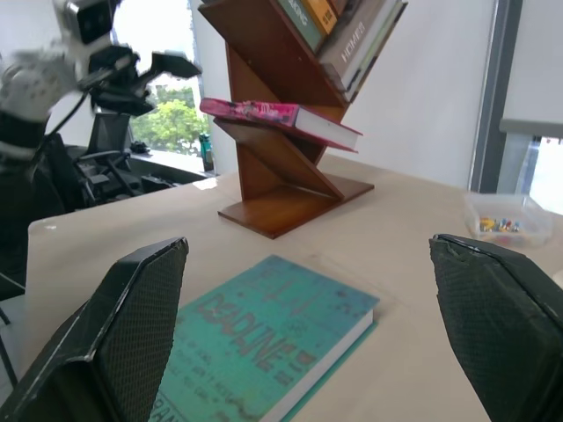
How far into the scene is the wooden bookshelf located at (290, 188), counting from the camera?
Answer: 712 millimeters
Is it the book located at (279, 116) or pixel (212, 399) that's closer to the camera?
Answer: pixel (212, 399)
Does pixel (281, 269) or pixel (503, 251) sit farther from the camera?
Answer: pixel (281, 269)
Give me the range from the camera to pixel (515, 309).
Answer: 64 millimeters
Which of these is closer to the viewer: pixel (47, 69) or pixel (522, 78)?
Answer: pixel (47, 69)
